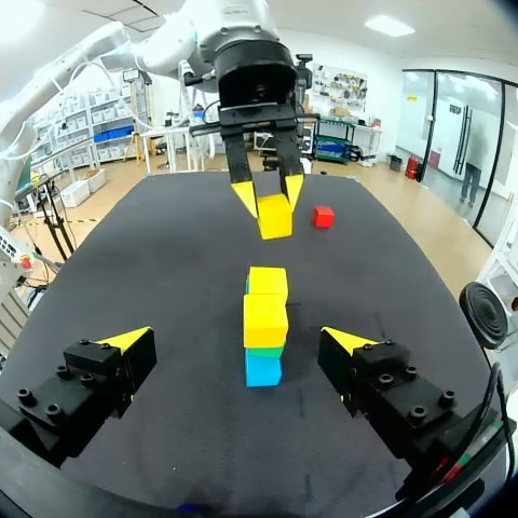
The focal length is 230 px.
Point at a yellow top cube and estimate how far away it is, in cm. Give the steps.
Pixel: (266, 281)
Opposite edges: (248, 284), (287, 284)
Size in the image = 287 - 248 = 39 px
True size ≈ 3.1 cm
Distance = focal length * true size / size in the image = 230 * 3.1 / 39 = 18.3 cm
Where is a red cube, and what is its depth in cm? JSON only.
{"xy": [323, 216], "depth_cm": 40.2}
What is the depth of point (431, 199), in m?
2.638
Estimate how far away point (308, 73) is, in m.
1.770
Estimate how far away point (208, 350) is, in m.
0.220
